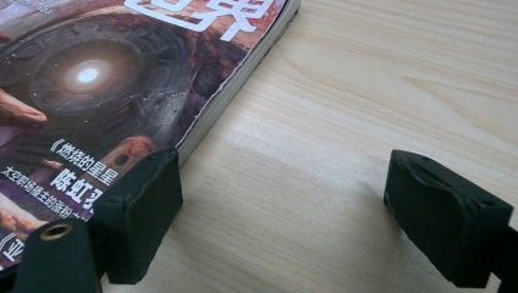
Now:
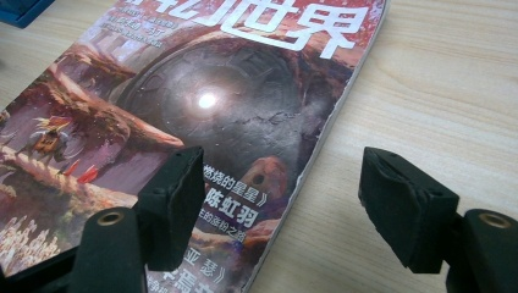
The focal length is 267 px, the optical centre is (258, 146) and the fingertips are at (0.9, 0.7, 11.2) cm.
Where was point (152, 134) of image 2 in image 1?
[10, 106]
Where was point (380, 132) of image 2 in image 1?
[272, 120]
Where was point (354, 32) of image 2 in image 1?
[259, 17]
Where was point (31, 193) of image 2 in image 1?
out of view
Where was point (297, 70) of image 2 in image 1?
[193, 50]
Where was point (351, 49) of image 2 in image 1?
[251, 33]
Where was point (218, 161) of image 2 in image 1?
[82, 139]
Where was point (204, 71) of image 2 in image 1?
[93, 44]
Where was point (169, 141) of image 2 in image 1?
[29, 114]
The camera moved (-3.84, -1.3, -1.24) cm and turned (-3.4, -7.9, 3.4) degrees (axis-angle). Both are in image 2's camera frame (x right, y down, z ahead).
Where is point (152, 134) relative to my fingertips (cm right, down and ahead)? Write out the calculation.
Same point in image 1: (10, 106)
Lens distortion: small
Without the rotation = (10, 106) rotated by (3.4, 7.9, -3.4) degrees = (67, 107)
Shift in x = 67 - 152 = -85 px
Pixels from centre = 67 - 258 = -191 px
Depth = (focal length × move right - pixels from centre × move ahead) / shift = (267 × (-3.84) - (-191) × (-1.24)) / (-85) = (-1025.28 - 236.84) / (-85) = -1262.12 / (-85) = 14.8 cm
Right of the camera = (x - centre x) × depth / focal length = (152 - 258) × 14.8 / 267 = -5.9 cm
Down from the camera = (y - centre y) × depth / focal length = (134 - 146) × 14.8 / 267 = -0.7 cm
From the fingertips = (right, down, depth) - fingertips = (-5.9, -0.7, 14.8) - (0.9, 0.7, 11.2) = (-6.8, -1.4, 3.6) cm
Is that point where the fingertips would close? no
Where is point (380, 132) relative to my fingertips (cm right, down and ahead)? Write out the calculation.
Same point in image 1: (272, 120)
Lens distortion: small
Without the rotation = (272, 120) rotated by (3.4, 7.9, -3.4) degrees = (308, 101)
Shift in x = 308 - 380 = -72 px
Pixels from centre = 308 - 258 = 50 px
Depth = (focal length × move right - pixels from centre × move ahead) / shift = (267 × (-3.84) - 50 × (-1.24)) / (-72) = (-1025.28 - (-62)) / (-72) = -963.28 / (-72) = 13.4 cm
Right of the camera = (x - centre x) × depth / focal length = (380 - 258) × 13.4 / 267 = 6.1 cm
Down from the camera = (y - centre y) × depth / focal length = (132 - 146) × 13.4 / 267 = -0.7 cm
From the fingertips = (right, down, depth) - fingertips = (6.1, -0.7, 13.4) - (0.9, 0.7, 11.2) = (5.2, -1.4, 2.2) cm
Is that point where the fingertips would close? no
